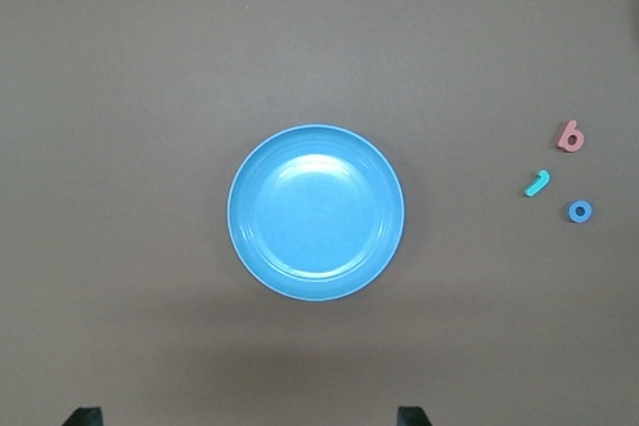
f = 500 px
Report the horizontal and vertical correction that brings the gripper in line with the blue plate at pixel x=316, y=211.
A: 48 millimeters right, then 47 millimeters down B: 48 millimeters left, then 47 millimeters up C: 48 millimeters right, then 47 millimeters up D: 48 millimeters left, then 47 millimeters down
C
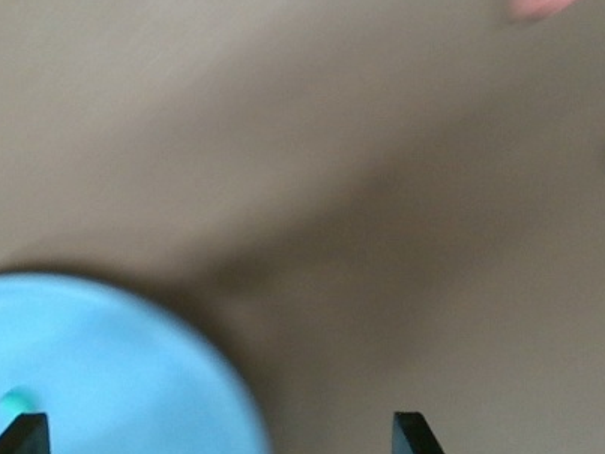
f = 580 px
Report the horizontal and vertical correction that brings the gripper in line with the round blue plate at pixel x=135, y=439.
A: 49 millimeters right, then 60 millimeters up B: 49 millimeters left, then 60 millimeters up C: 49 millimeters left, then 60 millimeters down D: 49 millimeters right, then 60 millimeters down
C
